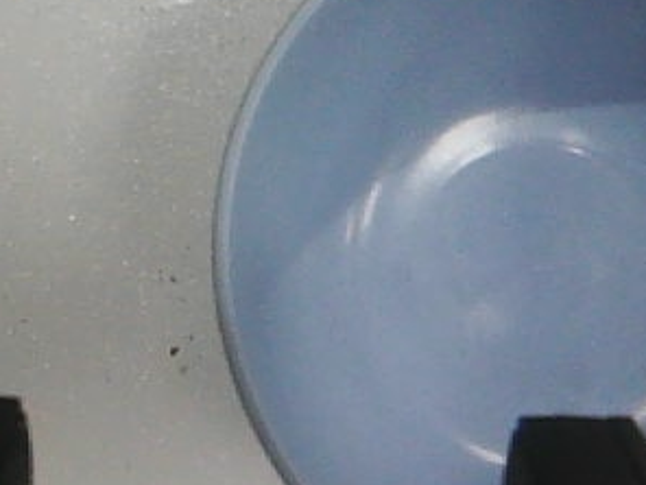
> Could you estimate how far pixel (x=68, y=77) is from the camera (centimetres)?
24.6 cm.
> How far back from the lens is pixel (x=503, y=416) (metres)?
0.238 m.
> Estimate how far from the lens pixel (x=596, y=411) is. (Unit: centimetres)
23.9 cm.
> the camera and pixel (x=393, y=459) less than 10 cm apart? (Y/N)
N.
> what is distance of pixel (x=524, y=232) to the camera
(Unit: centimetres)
24.2 cm.
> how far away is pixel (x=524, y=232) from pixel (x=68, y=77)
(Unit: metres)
0.110 m.
